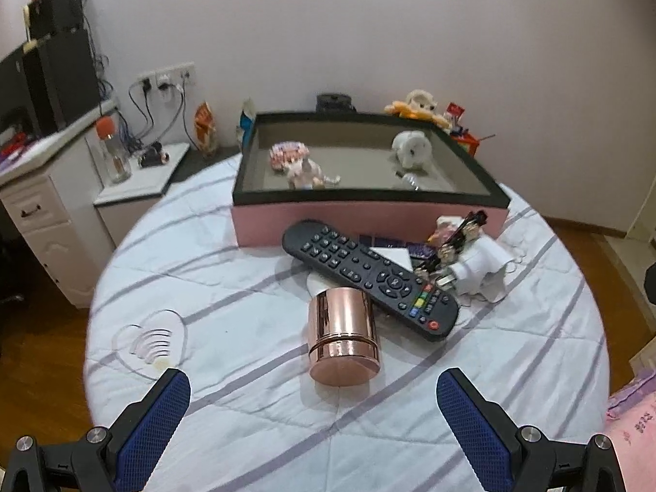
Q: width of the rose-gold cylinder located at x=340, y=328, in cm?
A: 4.2
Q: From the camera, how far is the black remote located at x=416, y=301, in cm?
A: 20.4
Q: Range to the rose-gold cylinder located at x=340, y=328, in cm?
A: 17.9
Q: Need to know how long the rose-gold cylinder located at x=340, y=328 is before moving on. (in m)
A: 0.064
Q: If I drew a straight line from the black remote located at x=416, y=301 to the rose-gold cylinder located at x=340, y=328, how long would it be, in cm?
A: 6.4
